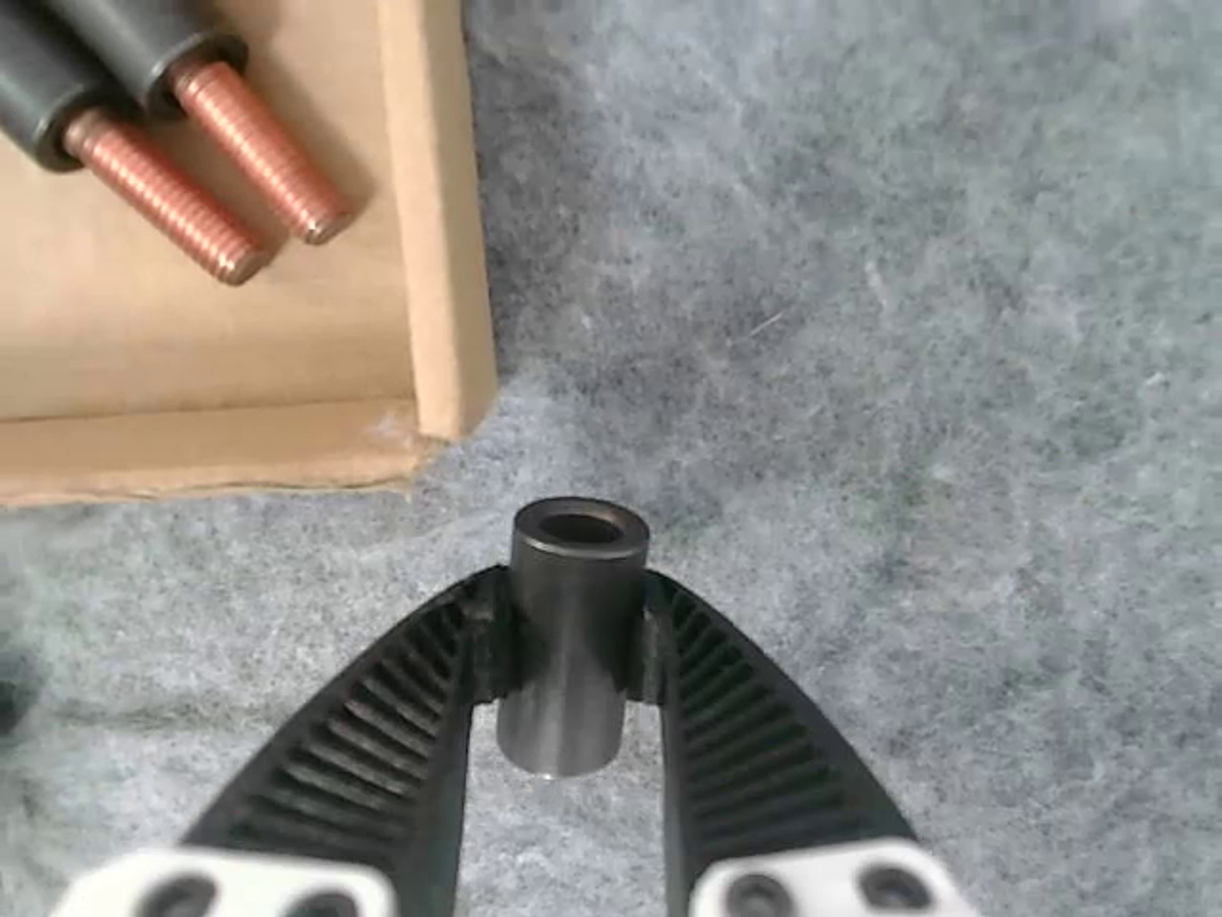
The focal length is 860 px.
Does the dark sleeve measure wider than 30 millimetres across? No.
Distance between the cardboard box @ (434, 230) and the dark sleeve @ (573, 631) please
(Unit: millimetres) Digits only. 55
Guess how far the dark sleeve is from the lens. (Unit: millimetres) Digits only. 116
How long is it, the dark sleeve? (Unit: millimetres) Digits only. 40
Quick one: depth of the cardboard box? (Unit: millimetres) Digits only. 108
